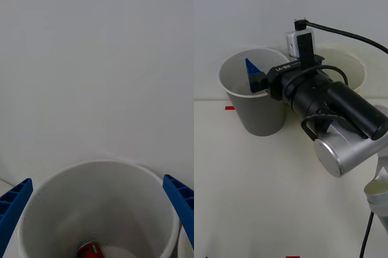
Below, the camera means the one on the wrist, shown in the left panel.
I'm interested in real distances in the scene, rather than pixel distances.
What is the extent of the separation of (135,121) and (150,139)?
36 millimetres

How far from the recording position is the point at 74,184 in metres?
0.327

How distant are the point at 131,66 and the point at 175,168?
16.9cm

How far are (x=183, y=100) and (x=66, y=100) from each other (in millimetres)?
201

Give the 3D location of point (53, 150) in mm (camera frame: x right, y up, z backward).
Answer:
(-103, -52, -422)

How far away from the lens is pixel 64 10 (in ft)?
0.865

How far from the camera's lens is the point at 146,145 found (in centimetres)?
28.5

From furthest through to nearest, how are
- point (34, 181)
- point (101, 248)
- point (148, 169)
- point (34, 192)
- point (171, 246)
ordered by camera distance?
point (34, 181) > point (101, 248) > point (148, 169) > point (34, 192) > point (171, 246)

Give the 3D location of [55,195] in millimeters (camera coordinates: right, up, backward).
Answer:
(-72, -115, -303)

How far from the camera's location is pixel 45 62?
12.83 inches

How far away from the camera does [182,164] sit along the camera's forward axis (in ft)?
0.864

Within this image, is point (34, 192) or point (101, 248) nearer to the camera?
point (34, 192)

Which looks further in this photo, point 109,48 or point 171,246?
point 109,48

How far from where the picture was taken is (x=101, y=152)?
0.343 m

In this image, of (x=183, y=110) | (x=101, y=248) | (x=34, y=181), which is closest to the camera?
(x=183, y=110)

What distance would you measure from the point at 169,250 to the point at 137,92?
0.643ft

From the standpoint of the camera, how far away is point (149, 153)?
28.7cm

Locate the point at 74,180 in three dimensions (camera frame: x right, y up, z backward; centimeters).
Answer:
(-4.2, -9.5, -32.5)

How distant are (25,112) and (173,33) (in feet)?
1.124

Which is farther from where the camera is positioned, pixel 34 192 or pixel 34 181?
pixel 34 181

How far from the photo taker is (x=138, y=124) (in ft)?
0.911

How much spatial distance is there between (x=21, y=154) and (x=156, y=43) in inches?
17.96

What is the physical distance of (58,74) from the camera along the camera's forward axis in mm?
321
